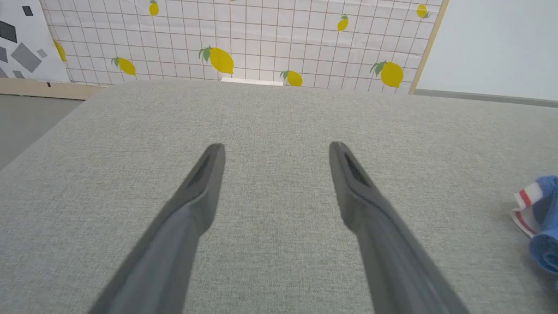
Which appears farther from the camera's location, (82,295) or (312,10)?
(312,10)

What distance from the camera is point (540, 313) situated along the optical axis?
0.576 ft

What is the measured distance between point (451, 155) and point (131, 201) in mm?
319

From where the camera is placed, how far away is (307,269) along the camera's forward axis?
189 millimetres

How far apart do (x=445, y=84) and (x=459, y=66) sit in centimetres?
8.0

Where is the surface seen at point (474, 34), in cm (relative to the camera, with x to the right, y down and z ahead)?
(71.3, -44.7, 95.3)

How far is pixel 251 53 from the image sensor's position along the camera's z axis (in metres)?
0.833

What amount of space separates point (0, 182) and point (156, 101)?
18.0 centimetres

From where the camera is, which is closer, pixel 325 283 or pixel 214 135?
pixel 325 283

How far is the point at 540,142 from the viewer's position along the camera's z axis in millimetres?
338

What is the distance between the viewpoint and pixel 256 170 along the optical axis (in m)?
0.255

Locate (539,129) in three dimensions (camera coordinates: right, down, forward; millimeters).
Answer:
(356, -38, 366)

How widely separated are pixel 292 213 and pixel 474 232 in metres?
0.144

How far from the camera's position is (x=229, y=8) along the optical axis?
0.746 meters

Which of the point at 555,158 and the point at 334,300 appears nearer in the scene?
the point at 334,300

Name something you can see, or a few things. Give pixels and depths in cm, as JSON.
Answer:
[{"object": "lemon-print panel", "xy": [248, 10], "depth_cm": 75.0}]

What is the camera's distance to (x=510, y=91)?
43.38 inches

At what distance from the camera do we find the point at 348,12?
0.752 m
